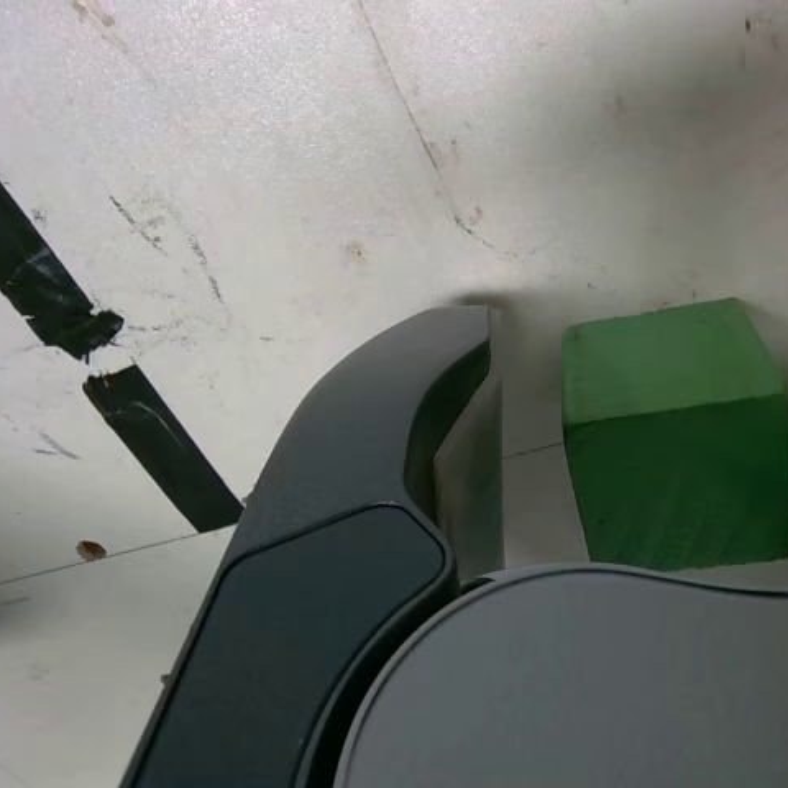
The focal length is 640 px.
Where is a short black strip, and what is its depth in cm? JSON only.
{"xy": [127, 401], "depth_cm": 17.0}
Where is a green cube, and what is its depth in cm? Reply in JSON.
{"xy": [677, 406], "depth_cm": 10.5}
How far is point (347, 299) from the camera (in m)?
0.149
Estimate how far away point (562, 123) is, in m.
0.124
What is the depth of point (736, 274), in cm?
13.6
